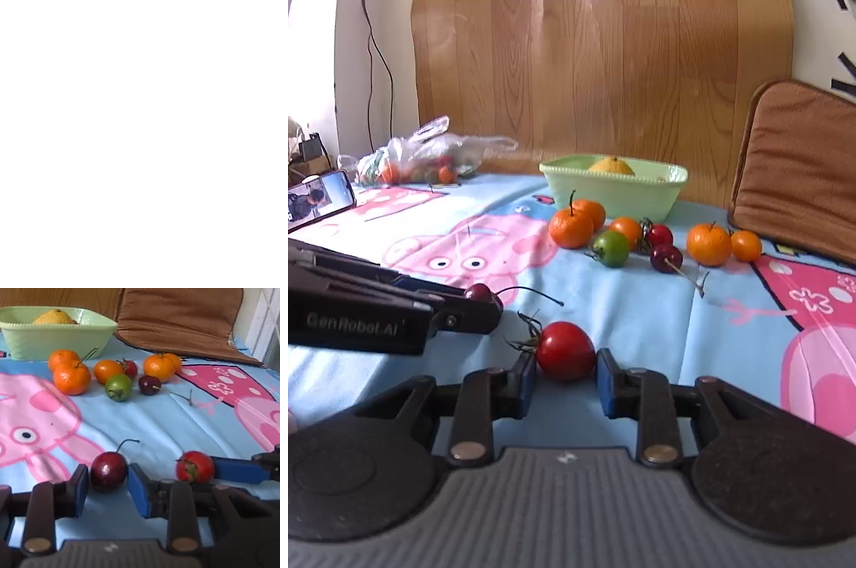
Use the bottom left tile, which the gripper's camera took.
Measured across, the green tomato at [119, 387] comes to 3 cm.
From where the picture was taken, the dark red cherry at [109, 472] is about 14 cm away.
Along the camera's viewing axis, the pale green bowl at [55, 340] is 30 cm out.
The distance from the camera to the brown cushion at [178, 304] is 54 cm.
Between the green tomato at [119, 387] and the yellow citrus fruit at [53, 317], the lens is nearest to the green tomato.
